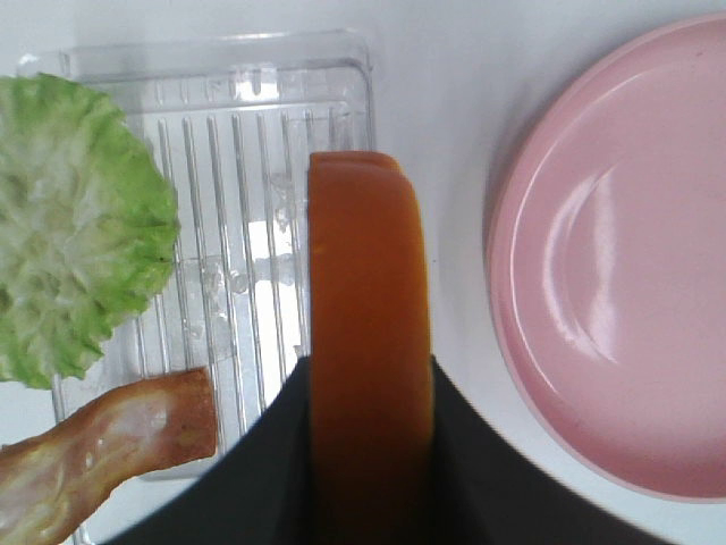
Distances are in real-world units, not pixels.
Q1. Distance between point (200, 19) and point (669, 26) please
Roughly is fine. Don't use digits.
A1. One hundred ninety-six millimetres.

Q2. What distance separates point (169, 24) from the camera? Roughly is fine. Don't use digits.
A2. Two hundred forty-nine millimetres.

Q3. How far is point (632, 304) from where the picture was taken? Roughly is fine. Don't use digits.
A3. Two hundred sixty-eight millimetres.

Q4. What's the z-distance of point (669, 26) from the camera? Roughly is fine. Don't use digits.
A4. Two hundred twenty-six millimetres.

